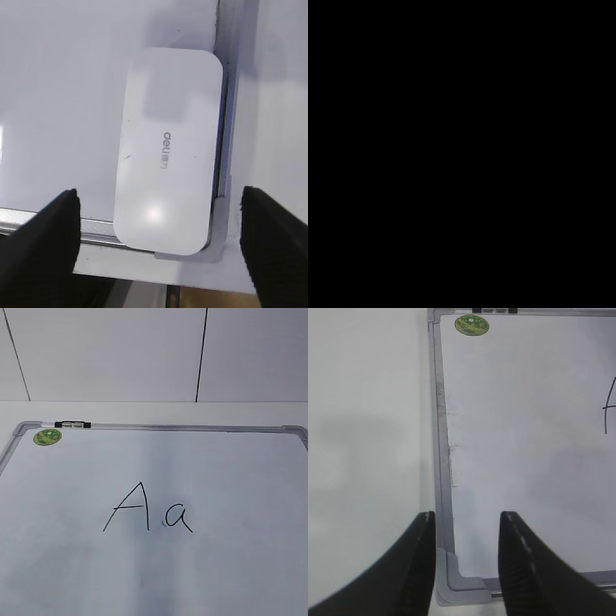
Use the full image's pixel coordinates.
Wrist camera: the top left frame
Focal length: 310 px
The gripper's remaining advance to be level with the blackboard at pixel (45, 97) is 14.0 cm.
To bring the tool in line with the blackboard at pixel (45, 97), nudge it left.
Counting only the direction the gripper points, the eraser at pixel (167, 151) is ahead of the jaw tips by 8.8 cm.
